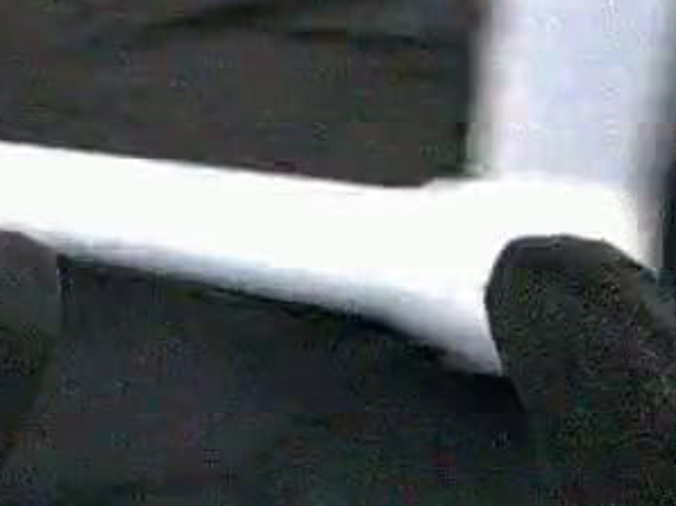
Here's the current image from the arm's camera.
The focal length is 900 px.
Roughly how far is the point at (x=273, y=334) from the point at (x=144, y=293) in the actual scene? No need to be exact. -> 40 millimetres.
If I drew a straight line from the point at (x=602, y=164) to the point at (x=629, y=5), how long would it be? No need to be exact. -> 42 millimetres.
Looking at this photo, what's the depth of the point at (x=638, y=488)? No need to be exact. -> 82 millimetres.
does the point at (x=73, y=71) sit closer to the lens than the point at (x=273, y=334) does
Answer yes or no. -> No.
camera to the point at (x=212, y=23) longer than camera to the point at (x=144, y=293)? Answer yes or no. -> Yes.
What's the camera depth reading for the point at (x=602, y=164)? No need to be exact. -> 247 millimetres.
Give me the depth of the point at (x=629, y=5). No need to be exact. -> 227 millimetres.
